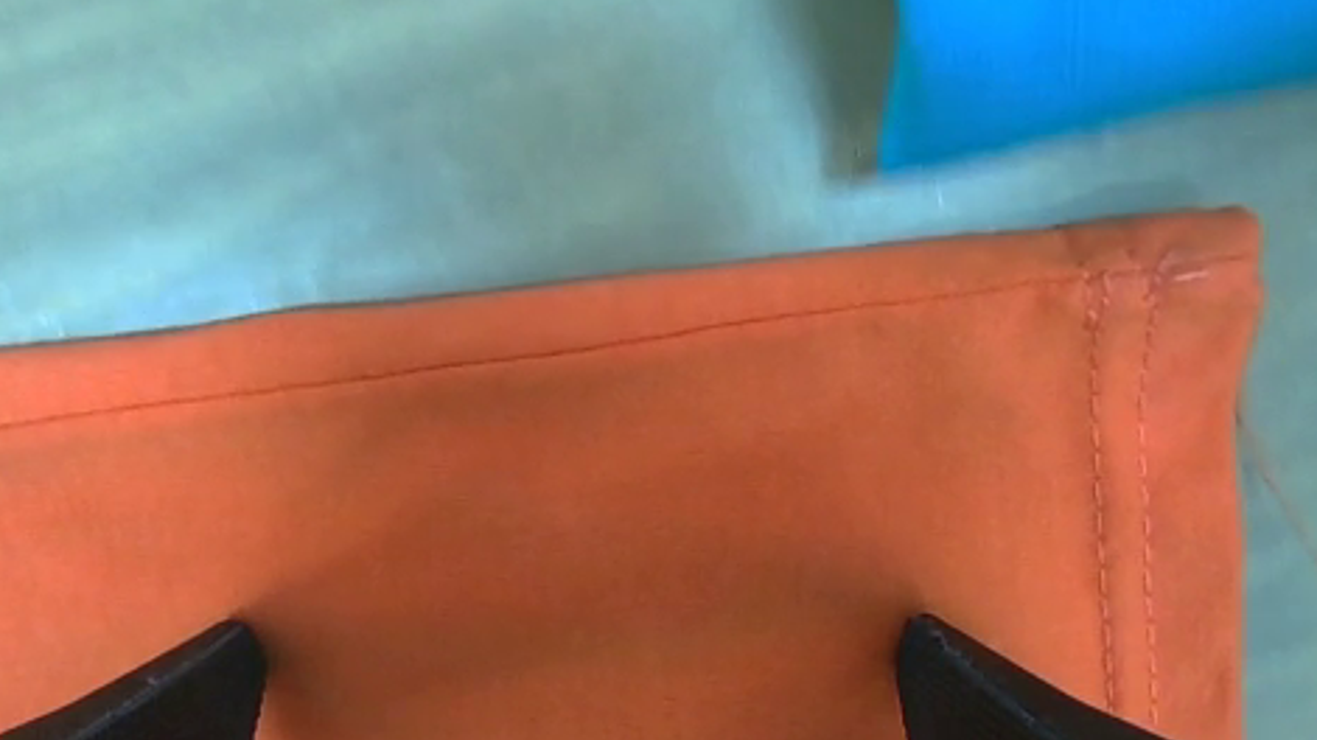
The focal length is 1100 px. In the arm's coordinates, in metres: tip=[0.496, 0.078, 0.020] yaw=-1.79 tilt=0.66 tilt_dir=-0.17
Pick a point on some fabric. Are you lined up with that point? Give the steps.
Fabric: pixel (581, 556)
Going straight down, the gripper lands at: (574, 629)
Offset right in the picture ≈ 0.001 m
Offset up in the picture ≈ 0.010 m
Picture right, in the arm's axes = (cos(yaw), sin(yaw)) = (cos(-1.79), sin(-1.79)) = (-0.217, -0.976)
Picture up, in the arm's axes = (-sin(yaw), cos(yaw)) = (0.976, -0.217)
Move = offset right × picture right + offset up × picture up = 0.001 × (-0.217, -0.976) + 0.010 × (0.976, -0.217) = (0.010, -0.003) m
Target = tip + move = (0.496, 0.078) + (0.010, -0.003) = (0.506, 0.075) m
Distance to move = √(0.010² + (-0.003)²) = 0.010 m
Lined up (within 0.02 m)? 0.010 < 0.02, so yes
